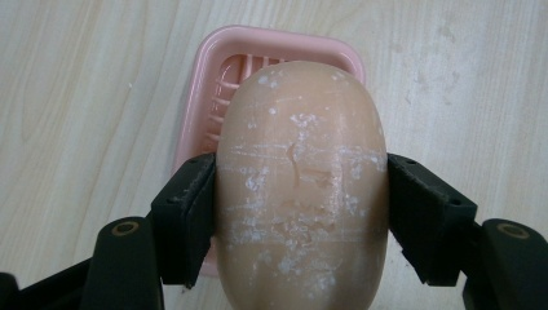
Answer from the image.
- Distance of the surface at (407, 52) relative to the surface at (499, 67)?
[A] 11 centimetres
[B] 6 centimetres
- [B]
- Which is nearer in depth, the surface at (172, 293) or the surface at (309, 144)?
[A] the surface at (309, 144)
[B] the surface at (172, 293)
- [A]
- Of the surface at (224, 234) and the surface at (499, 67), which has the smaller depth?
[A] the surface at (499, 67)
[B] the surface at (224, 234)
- [B]
